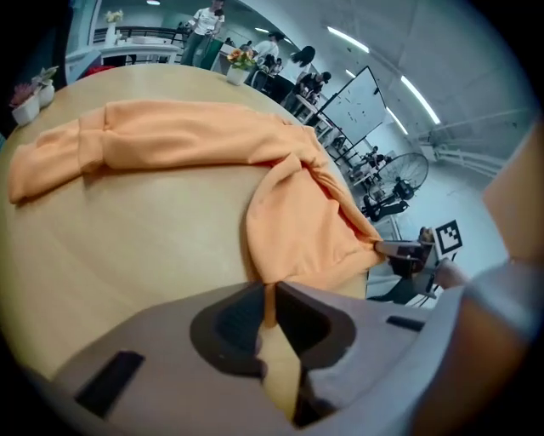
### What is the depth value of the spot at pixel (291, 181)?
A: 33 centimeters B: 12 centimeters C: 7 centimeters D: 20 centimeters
D

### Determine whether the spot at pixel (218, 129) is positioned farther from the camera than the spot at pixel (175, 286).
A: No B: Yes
B

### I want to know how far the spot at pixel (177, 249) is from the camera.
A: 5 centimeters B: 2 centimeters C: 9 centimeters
C

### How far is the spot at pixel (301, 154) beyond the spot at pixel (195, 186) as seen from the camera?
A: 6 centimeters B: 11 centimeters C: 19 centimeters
B

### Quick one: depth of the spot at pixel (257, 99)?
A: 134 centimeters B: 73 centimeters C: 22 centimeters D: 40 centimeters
D

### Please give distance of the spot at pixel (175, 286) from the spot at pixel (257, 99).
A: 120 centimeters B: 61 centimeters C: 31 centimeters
B

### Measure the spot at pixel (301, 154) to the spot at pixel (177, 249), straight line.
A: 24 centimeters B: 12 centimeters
A

